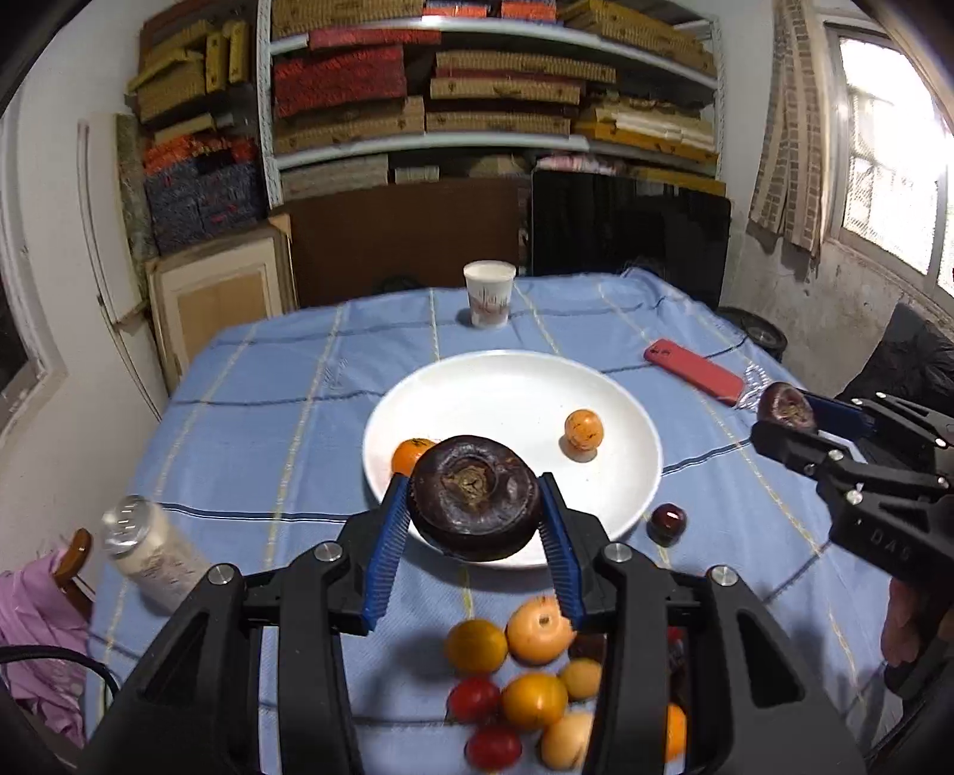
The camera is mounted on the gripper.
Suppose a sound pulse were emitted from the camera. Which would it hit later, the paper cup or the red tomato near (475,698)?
the paper cup
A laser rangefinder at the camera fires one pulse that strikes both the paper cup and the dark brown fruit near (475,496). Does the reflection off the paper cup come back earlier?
no
